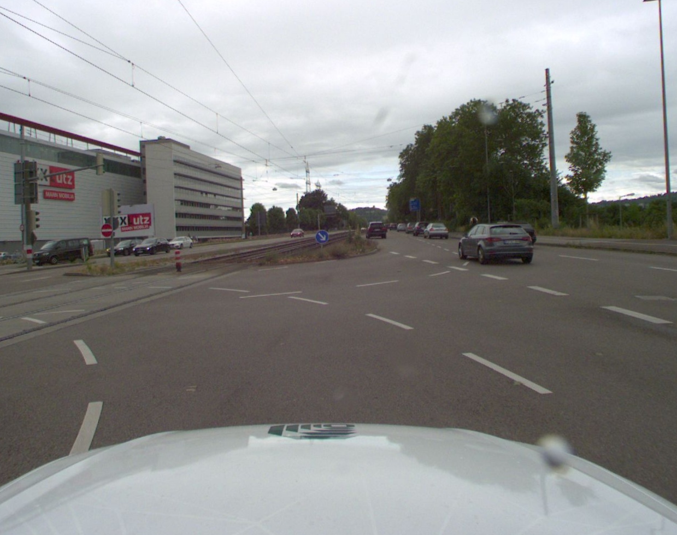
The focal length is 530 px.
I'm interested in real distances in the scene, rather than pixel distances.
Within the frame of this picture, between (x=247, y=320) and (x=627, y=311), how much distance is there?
5.99 m

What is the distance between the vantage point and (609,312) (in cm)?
868

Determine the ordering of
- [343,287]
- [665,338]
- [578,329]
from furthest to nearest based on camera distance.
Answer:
[343,287]
[578,329]
[665,338]

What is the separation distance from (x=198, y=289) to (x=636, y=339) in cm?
957

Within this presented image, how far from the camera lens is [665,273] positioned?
14.1 meters

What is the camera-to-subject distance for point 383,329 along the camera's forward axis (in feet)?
25.2

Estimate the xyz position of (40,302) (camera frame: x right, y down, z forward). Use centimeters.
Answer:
(-697, 80, 1202)

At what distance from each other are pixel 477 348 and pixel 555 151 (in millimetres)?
37515

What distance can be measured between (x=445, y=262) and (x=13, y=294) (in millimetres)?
13900

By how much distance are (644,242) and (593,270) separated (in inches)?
492

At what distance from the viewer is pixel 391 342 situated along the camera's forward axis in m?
6.86

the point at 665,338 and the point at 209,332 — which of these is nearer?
the point at 665,338

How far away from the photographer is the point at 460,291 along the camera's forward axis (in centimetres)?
1161

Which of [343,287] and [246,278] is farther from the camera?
[246,278]

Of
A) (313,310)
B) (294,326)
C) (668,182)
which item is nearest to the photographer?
(294,326)

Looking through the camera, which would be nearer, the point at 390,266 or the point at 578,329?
the point at 578,329

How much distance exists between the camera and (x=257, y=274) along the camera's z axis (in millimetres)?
17019

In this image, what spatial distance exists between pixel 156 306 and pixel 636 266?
531 inches

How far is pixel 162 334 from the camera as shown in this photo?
770cm

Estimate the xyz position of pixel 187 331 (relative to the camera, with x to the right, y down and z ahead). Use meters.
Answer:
(-2.29, 0.94, 7.93)

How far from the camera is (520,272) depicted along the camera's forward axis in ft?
49.5

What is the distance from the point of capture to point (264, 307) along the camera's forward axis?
9.86 m

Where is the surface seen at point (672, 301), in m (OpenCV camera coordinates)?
(5.70, 0.54, 9.60)
